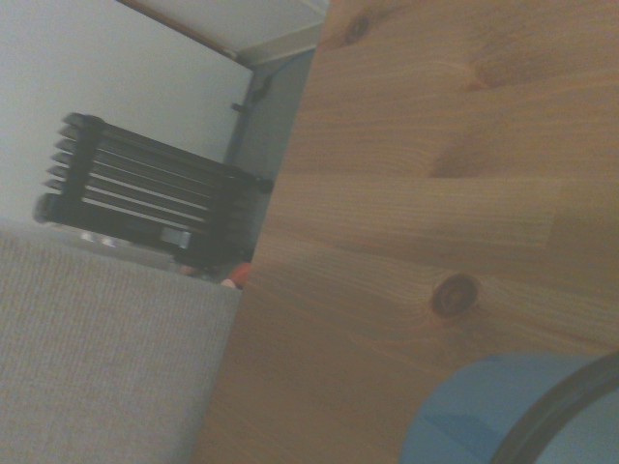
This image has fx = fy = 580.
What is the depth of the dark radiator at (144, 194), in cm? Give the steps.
Actual size ≈ 53.0 cm
Edges: (54, 165), (237, 224)
Size in the image = sqrt((237 - 54)^2 + (224 - 165)^2) = 192 px
Depth = focal length * actual size / size in the image = 580 * 53.0 / 192 = 160.1 cm
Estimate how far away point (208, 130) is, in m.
1.982
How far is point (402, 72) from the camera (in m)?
0.345
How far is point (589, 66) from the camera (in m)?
0.250
